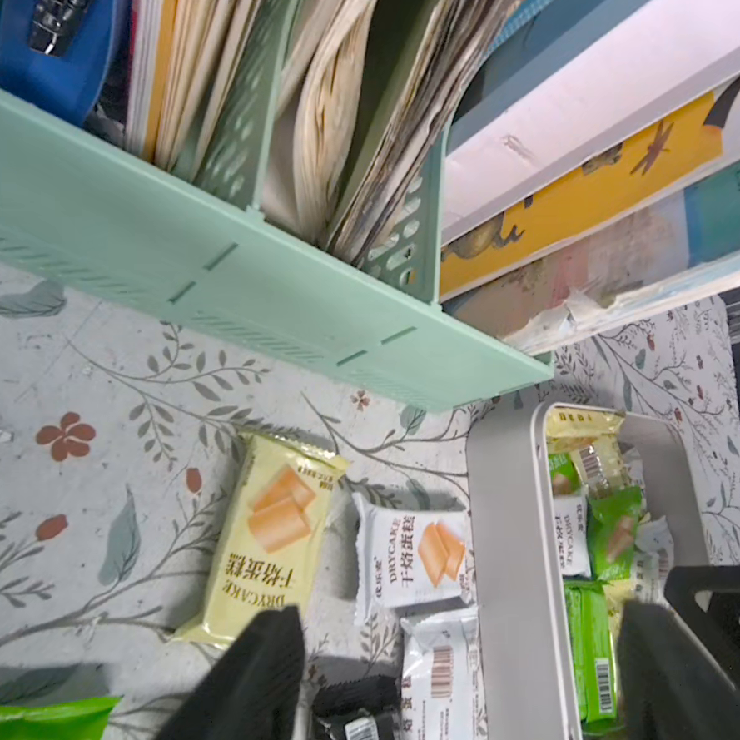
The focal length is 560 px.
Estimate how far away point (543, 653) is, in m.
0.28
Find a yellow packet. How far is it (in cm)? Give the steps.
Pixel: (268, 548)
Endpoints: (220, 534), (316, 566)
Span in pixels = √((316 − 220)² + (566 − 534)²) = 101 px
Physical span ≈ 4.3 cm
Distance = focal length × physical span ÷ span in pixels = 560 × 4.3 ÷ 101 = 23.8 cm
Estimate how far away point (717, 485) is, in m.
0.59
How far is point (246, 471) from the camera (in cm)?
23.4
